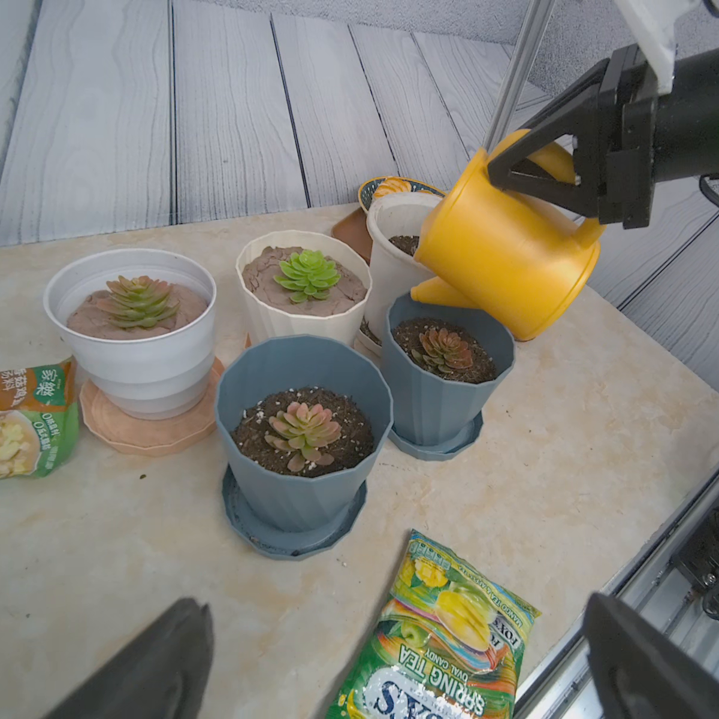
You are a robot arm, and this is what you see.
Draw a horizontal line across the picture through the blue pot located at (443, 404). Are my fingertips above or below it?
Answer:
below
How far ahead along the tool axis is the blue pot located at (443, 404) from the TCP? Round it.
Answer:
27 cm
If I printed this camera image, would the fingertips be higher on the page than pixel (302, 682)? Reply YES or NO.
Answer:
YES
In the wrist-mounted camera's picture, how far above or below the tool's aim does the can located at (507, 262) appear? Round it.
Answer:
up by 3 cm
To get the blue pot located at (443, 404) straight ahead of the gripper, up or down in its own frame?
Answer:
down
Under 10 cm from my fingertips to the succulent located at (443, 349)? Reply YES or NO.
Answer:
NO
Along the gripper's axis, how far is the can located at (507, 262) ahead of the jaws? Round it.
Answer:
24 cm
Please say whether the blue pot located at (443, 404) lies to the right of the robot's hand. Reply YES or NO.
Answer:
YES
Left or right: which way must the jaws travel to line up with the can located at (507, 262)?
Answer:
right
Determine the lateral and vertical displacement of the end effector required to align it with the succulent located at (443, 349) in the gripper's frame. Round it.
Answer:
right by 6 cm, down by 7 cm
